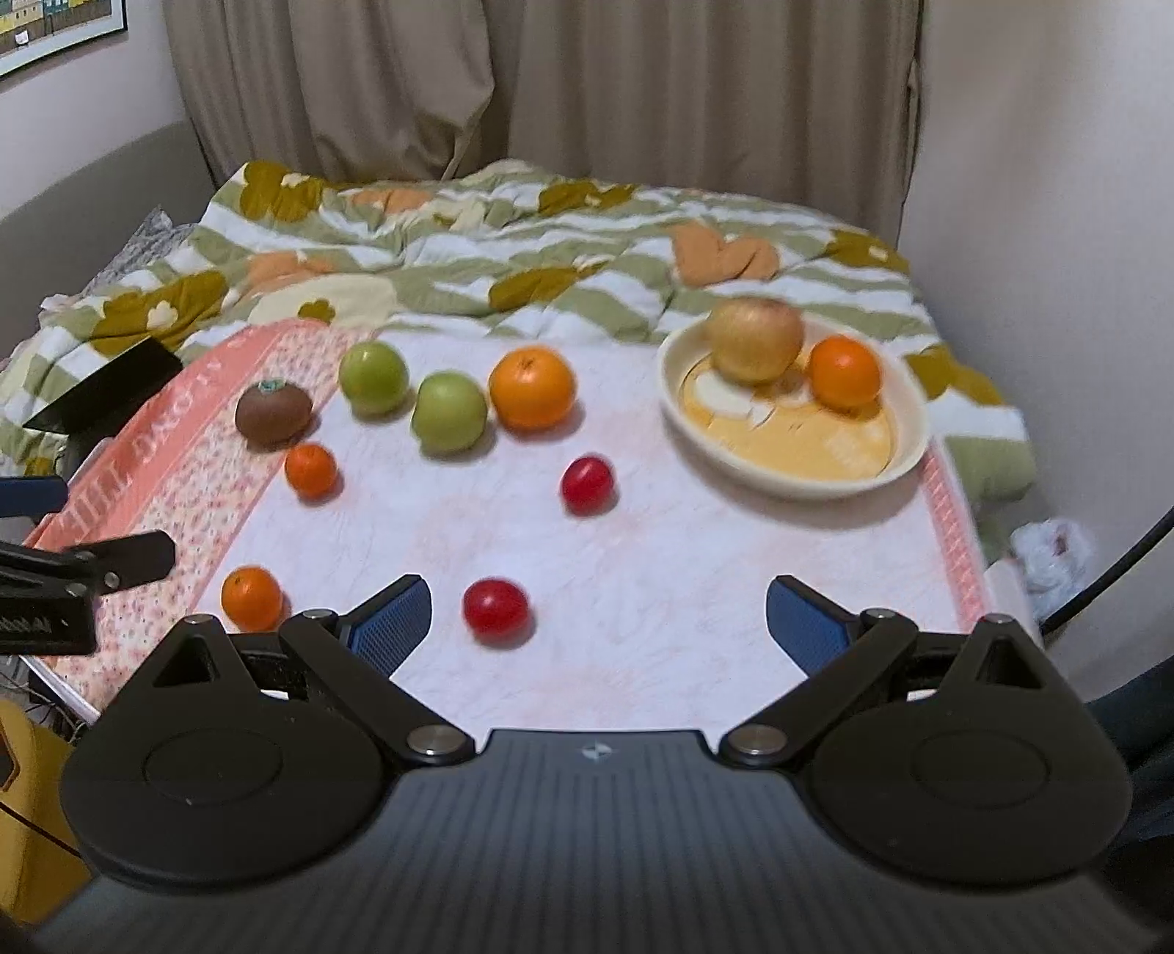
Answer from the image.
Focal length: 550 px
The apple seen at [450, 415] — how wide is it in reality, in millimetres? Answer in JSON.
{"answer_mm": 47}
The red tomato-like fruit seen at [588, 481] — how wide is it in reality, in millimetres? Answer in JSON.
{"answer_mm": 31}
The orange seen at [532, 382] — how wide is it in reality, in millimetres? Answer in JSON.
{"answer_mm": 56}
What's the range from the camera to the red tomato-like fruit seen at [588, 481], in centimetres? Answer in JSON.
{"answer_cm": 31.0}
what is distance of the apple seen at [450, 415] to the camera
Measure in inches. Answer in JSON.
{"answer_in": 13.1}
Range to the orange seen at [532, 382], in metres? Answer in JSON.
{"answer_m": 0.345}
